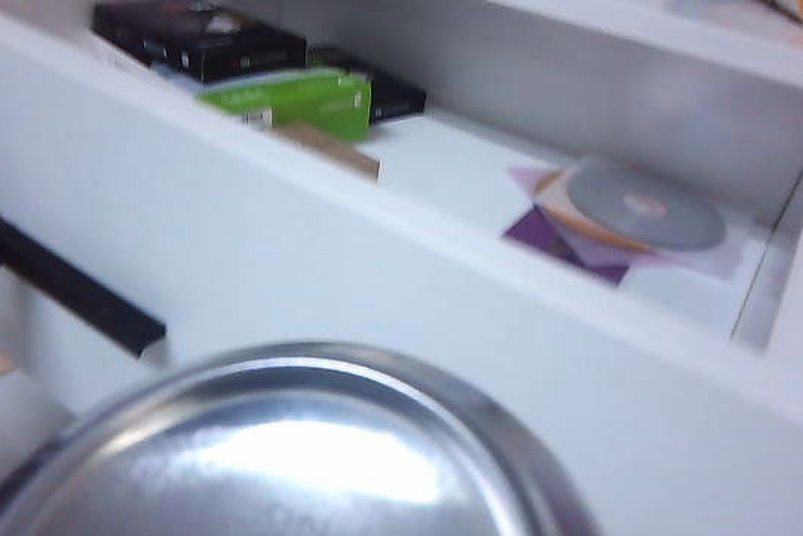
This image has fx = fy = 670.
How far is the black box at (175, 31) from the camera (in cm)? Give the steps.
Physical span ≈ 16.1 cm
Edge pixels: (96, 6), (290, 68)
Span in pixels = √((290 − 96)² + (68 − 6)²) = 204 px
Distance from the camera = focal length × physical span / span in pixels = 670 × 16.1 / 204 = 52.9 cm
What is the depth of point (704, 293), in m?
0.426
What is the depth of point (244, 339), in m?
0.246
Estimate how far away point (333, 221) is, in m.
0.203
